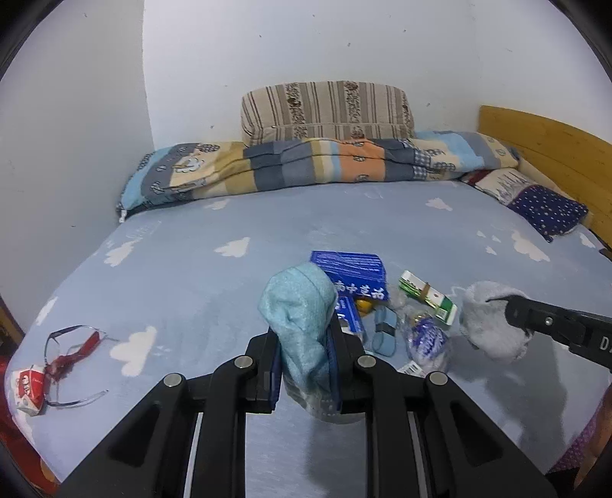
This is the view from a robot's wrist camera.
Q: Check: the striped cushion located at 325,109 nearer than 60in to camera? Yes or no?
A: yes
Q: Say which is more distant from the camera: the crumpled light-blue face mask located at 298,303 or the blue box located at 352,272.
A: the blue box
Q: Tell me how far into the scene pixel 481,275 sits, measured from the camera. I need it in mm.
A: about 338mm
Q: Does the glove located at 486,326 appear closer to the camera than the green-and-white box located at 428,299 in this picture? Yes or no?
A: yes
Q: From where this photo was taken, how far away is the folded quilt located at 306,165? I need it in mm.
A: about 759mm
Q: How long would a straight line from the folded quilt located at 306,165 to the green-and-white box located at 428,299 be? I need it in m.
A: about 0.618m
